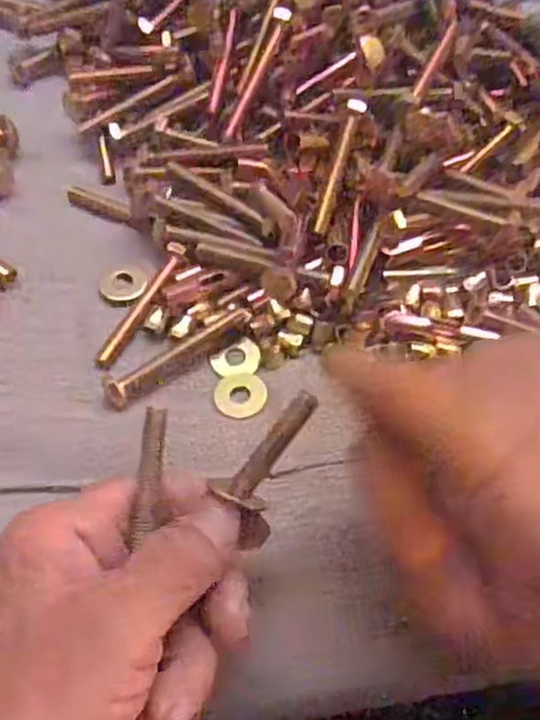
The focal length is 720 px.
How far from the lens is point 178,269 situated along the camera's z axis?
12.33 inches

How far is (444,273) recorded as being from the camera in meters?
0.31

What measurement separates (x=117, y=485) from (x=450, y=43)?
0.26 meters

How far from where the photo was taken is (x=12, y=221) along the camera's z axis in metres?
0.33

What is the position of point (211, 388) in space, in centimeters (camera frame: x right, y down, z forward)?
(-2.4, 1.2, 29.3)

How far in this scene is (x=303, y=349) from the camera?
0.30 meters

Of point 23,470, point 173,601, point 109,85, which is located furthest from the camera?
point 109,85

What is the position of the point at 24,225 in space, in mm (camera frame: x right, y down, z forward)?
(-111, -61, 333)

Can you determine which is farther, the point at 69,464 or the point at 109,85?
the point at 109,85

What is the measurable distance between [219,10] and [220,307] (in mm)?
151

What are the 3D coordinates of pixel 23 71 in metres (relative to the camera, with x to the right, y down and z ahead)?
(-0.126, -0.148, 0.380)

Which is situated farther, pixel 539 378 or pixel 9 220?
pixel 9 220

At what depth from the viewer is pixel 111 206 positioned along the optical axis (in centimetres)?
33.9

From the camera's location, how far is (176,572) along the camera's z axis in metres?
0.20

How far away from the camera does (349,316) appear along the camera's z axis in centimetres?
30.5

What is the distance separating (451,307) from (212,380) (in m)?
0.11

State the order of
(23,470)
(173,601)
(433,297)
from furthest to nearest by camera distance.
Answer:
(433,297), (23,470), (173,601)

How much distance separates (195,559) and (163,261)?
152mm

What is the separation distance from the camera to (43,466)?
270 millimetres

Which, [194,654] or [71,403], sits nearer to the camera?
[194,654]

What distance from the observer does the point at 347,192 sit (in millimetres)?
318

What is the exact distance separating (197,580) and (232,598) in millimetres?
17
